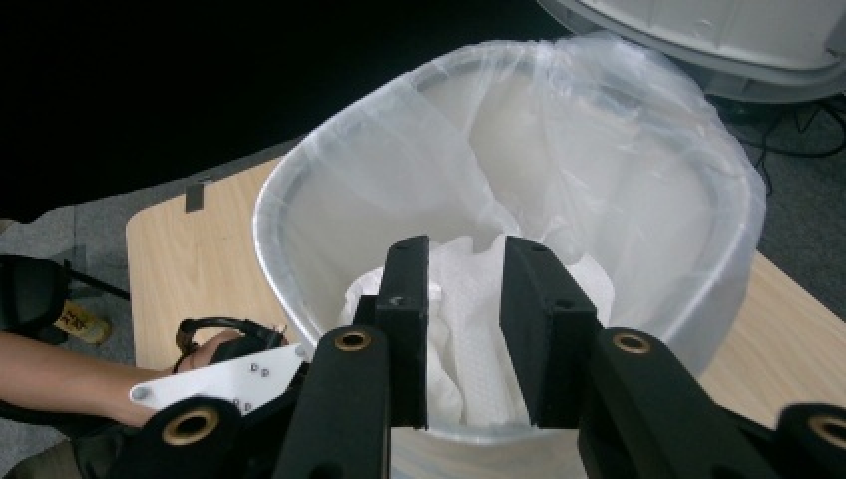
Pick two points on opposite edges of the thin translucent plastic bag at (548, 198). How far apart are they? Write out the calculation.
True size ~ 21.3 cm
Opposite edges: (266, 184), (762, 210)
Size in pixels = sqrt((762 - 266)**2 + (210 - 184)**2) = 497 px
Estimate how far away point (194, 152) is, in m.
1.254
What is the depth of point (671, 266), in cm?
20.6
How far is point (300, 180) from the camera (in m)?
0.217
